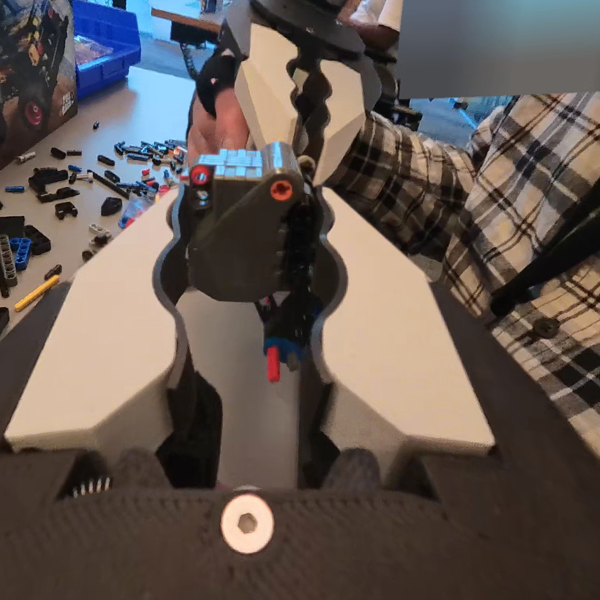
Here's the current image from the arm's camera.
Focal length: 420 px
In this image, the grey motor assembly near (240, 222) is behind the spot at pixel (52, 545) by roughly 7.2 cm.
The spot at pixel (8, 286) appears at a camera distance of 27.7 cm.
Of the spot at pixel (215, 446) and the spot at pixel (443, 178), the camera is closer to the spot at pixel (215, 446).
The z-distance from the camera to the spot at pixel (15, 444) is 6.1 cm.
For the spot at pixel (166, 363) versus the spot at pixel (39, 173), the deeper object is the spot at pixel (39, 173).
